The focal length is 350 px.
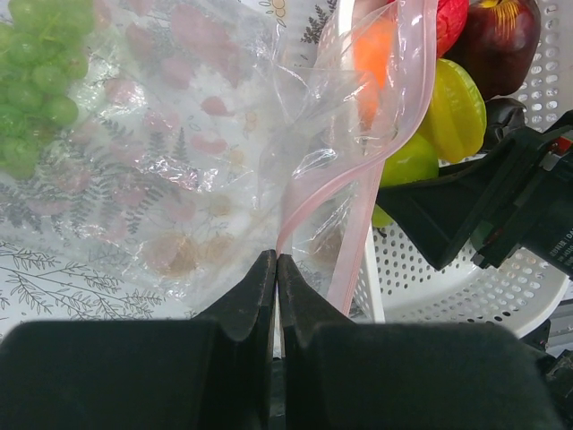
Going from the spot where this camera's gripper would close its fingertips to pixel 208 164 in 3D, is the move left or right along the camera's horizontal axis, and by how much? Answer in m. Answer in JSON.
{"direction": "left", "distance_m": 0.058}

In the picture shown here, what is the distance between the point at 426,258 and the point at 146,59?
254mm

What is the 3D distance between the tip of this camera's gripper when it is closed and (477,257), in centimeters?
16.2

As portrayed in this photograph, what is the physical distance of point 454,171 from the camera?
299 mm

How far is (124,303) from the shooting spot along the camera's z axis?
29.1 cm

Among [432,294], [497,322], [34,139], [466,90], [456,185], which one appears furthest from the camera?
[432,294]

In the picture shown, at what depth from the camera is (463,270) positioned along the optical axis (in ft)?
1.350

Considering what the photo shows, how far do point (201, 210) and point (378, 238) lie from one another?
0.180 meters

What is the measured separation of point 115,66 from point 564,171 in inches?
11.66

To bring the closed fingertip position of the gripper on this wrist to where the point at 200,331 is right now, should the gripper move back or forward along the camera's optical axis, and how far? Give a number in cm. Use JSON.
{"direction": "back", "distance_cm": 11.6}

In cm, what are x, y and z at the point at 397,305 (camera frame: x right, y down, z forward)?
(13.0, 9.5, 38.4)

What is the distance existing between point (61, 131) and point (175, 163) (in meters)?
0.083

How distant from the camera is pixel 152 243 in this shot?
29.0 centimetres

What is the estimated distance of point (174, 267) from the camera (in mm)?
299

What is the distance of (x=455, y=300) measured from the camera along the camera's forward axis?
391 mm

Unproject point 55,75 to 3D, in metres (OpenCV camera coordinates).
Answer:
(-0.158, -0.101, 0.245)

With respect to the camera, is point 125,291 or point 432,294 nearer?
point 125,291

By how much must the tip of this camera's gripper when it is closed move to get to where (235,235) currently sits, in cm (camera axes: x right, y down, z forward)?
(-3.8, -0.3, 16.3)

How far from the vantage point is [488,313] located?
1.217ft

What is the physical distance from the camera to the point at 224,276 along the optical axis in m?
0.316

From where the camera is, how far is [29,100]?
0.242 m

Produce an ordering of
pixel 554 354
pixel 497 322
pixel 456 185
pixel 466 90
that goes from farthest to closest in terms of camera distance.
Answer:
1. pixel 554 354
2. pixel 497 322
3. pixel 466 90
4. pixel 456 185

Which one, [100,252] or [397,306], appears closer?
[100,252]

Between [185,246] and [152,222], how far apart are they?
3.4 centimetres

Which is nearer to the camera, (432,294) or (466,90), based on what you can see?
(466,90)

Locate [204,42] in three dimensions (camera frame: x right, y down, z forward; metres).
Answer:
(-0.059, -0.139, 0.275)

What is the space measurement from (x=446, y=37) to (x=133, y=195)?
27.8cm
